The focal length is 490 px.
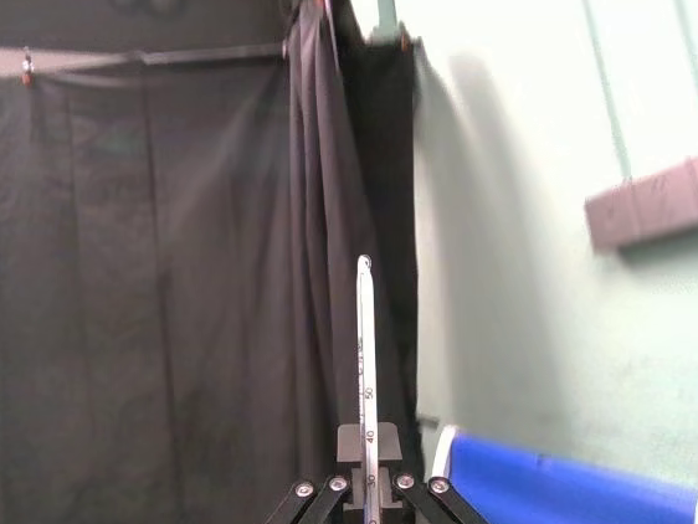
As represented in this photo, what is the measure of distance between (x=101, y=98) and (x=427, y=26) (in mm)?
872

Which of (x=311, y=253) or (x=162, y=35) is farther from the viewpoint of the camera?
(x=162, y=35)

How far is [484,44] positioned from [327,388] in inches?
31.84

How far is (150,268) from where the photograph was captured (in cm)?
117.8

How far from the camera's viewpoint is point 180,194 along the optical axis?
1212mm

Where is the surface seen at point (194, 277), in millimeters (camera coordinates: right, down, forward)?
(-378, 38, 1184)

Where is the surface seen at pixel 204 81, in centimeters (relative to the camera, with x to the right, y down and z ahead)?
(-38.0, -47.5, 127.1)

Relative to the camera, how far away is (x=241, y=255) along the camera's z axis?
1.207m

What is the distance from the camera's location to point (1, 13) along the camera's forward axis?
7.134 feet

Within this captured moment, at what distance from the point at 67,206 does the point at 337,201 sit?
0.704 m

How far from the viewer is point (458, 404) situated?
122.2 centimetres

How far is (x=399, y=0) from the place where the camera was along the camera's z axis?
57.09 inches

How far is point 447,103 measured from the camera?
1.214 metres

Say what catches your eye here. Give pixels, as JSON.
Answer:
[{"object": "scaled thermometer", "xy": [367, 368]}]

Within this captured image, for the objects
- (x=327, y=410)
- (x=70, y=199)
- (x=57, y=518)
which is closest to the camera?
(x=327, y=410)

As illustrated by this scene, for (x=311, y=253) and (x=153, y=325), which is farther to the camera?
(x=153, y=325)

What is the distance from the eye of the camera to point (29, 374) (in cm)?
111.3

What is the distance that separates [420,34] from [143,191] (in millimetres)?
847
